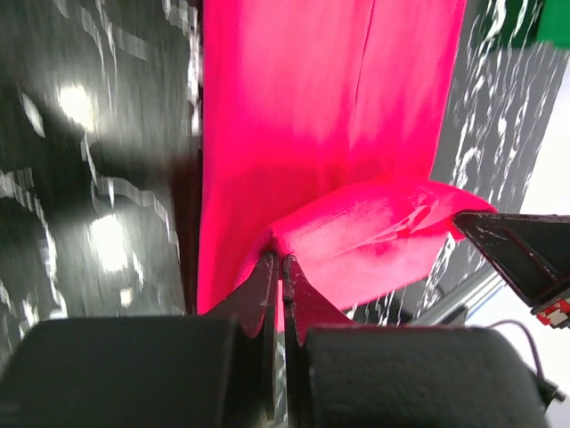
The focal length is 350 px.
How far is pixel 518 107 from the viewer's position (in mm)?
432

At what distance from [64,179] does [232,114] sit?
84 millimetres

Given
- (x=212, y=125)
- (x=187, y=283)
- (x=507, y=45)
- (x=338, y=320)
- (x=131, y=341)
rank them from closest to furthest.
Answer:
(x=131, y=341) < (x=338, y=320) < (x=212, y=125) < (x=187, y=283) < (x=507, y=45)

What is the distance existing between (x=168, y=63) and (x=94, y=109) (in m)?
0.038

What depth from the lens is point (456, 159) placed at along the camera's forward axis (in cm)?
37.0

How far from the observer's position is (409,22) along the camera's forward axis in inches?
9.55

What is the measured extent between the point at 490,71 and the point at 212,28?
31.7 centimetres

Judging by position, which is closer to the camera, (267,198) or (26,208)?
(26,208)

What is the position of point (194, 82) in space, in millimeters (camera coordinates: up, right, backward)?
(65, -44, -166)

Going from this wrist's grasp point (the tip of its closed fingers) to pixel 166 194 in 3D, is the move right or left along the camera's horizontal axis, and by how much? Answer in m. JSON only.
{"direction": "left", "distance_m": 0.059}

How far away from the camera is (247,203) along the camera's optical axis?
8.13 inches

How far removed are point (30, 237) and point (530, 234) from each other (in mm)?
292

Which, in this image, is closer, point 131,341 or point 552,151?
point 131,341

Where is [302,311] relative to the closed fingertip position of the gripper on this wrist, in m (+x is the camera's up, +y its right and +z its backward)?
(-0.003, 0.006, 0.066)

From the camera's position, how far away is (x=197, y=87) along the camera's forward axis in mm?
167

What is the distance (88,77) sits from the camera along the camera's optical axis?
13.8 centimetres

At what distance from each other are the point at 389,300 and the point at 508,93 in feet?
0.914

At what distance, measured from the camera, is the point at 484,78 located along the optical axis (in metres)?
0.350

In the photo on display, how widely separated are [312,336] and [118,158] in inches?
5.87

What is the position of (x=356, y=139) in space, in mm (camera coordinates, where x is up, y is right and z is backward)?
(56, 51, -250)

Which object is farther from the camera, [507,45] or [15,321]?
[507,45]

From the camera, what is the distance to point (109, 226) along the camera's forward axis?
163 mm

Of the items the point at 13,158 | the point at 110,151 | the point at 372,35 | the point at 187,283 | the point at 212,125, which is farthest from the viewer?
the point at 372,35

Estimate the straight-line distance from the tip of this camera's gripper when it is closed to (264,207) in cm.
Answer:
7.2

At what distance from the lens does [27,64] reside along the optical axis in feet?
0.410

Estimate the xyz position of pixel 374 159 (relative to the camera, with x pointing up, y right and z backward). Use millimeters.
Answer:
(45, 68, -269)

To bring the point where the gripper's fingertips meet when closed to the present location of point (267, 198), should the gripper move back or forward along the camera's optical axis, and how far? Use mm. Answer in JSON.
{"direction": "forward", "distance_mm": 66}
